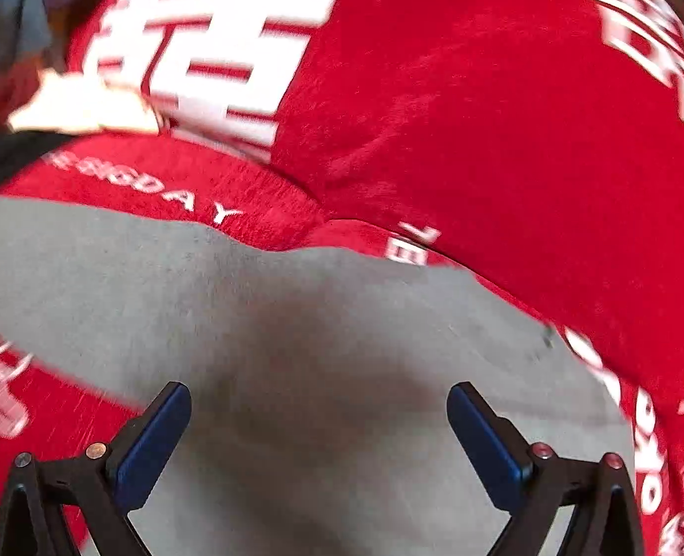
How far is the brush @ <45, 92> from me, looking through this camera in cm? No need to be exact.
not found

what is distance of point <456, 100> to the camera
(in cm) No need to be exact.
20

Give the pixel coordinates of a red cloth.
<498, 132>

